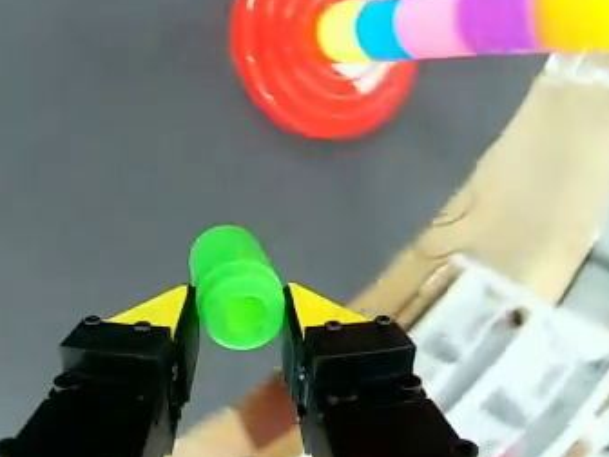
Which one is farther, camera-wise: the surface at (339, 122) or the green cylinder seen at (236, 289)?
It's the surface at (339, 122).
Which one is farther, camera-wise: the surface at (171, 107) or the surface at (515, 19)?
It's the surface at (171, 107).
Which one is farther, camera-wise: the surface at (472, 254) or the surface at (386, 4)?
It's the surface at (472, 254).
